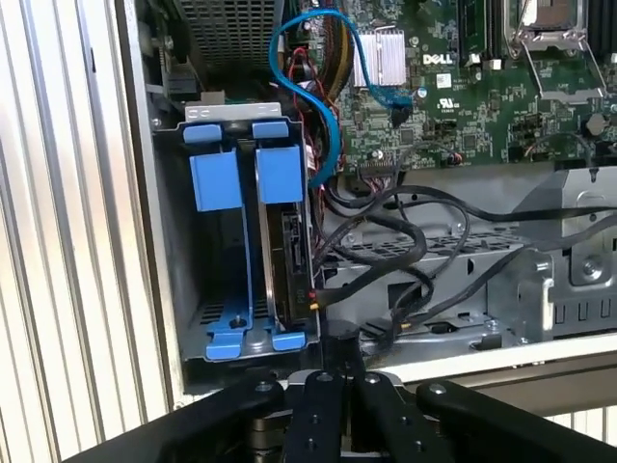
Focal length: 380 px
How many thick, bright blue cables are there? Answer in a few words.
One blue cable
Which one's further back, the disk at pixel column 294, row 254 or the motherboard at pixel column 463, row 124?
motherboard
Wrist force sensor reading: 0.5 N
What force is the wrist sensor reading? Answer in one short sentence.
The wrist force sensor reads 0.5 N.
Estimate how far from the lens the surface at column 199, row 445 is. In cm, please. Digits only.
9.3
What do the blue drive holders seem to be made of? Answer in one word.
Plastic
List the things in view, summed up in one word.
Electronics
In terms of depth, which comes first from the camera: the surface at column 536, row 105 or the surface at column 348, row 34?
surface at column 348, row 34
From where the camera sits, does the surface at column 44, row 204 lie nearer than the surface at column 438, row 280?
no
